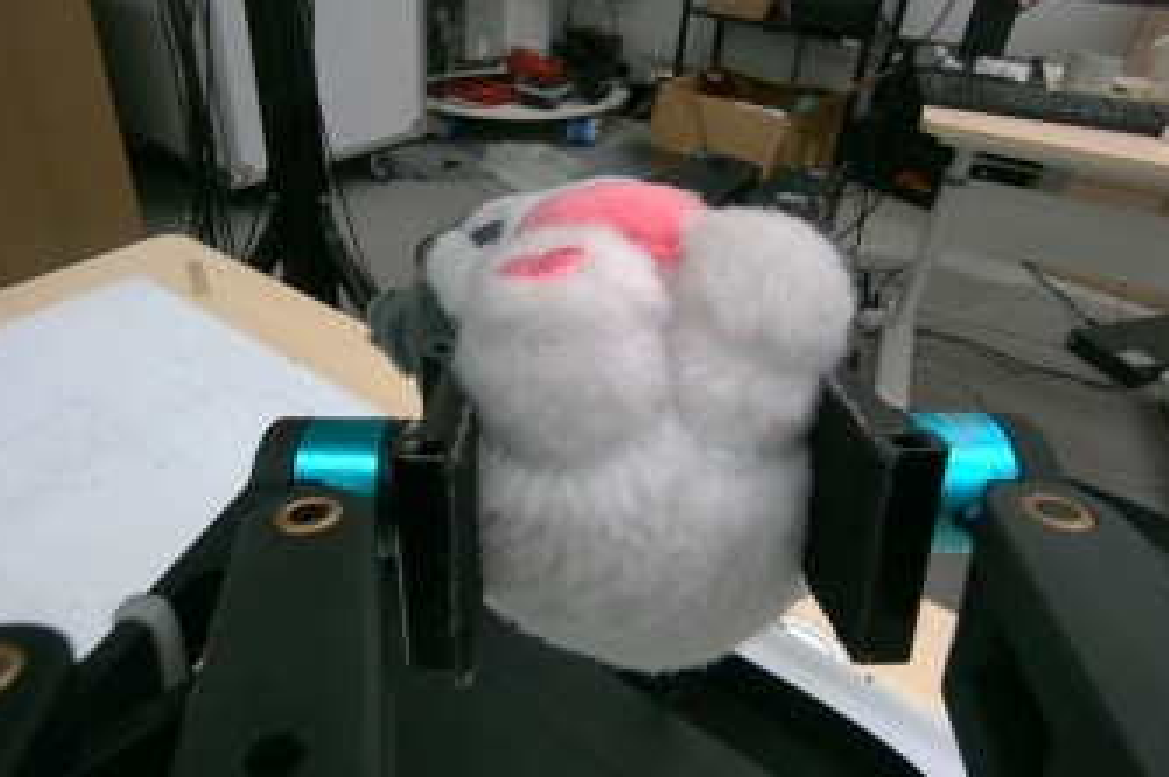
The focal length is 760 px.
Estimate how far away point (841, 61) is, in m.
2.740
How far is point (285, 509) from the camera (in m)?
0.071
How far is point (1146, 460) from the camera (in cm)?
150.4
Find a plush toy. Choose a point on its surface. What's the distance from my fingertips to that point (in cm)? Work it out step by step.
Where the fingertips would meet: at (613, 414), depth ≈ 11.2 cm
Plush toy: at (635, 411), depth ≈ 8.7 cm
Ahead = object depth − fingertip depth = 8.7 − 11.2 = -2.5 cm
Right of the fingertips ≈ 0.1 cm
Down from the fingertips ≈ -0.2 cm
Distance = √(ahead² + right² + down²) = √((-2.5)² + 0.1² + (-0.2)²) = 2.5 cm
